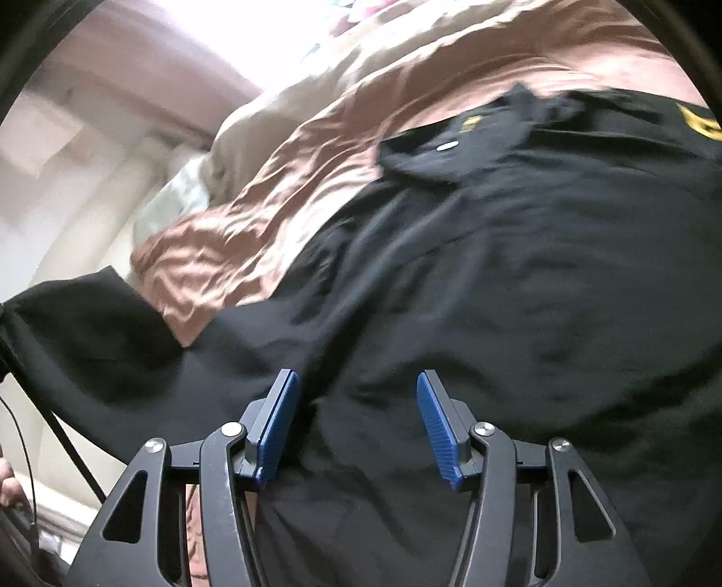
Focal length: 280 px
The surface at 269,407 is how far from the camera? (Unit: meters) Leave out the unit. 0.085
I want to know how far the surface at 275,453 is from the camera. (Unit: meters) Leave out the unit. 0.074
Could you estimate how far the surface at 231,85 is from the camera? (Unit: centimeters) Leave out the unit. 87.9
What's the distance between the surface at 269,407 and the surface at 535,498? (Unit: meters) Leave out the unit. 0.089
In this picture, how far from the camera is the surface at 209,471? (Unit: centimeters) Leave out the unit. 5.3
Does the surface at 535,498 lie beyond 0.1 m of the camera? No.
